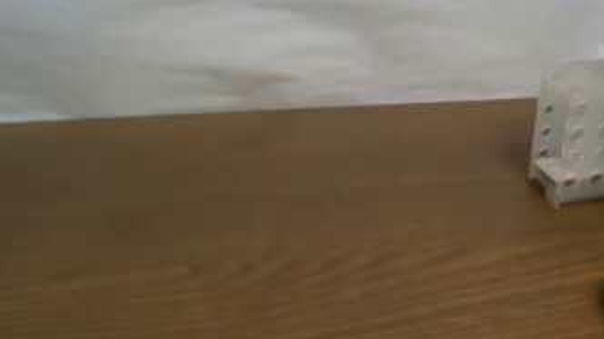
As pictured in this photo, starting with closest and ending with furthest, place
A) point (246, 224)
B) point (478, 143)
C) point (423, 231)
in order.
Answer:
point (423, 231) < point (246, 224) < point (478, 143)

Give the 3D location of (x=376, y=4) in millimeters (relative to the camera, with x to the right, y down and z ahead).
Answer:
(74, -160, 585)

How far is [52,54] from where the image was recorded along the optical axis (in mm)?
631

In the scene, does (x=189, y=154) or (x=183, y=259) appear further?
(x=189, y=154)

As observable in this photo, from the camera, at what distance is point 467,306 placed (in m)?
0.346

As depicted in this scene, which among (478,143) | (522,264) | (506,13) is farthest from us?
(506,13)

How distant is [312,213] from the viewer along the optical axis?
45.5 centimetres

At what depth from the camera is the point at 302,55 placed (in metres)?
0.614

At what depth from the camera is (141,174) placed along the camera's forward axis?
53.4 centimetres

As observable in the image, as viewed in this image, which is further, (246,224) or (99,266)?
(246,224)

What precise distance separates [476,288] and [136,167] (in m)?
0.324

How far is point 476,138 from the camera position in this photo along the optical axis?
1.776 feet

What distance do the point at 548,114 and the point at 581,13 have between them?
20.5 cm

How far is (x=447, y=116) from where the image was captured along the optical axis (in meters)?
0.587

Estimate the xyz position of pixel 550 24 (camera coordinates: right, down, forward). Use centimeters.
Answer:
(25.2, -14.8, 58.1)

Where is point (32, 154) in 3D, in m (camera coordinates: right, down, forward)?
(-0.243, -0.012, 0.589)

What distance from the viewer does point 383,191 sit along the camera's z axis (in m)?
0.473

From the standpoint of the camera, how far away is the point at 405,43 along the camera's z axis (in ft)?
1.970

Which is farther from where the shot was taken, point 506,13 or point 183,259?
point 506,13

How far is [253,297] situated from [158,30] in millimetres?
335

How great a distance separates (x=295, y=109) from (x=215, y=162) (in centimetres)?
12.8

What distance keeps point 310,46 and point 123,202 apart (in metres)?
0.240

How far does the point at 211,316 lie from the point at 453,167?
245mm
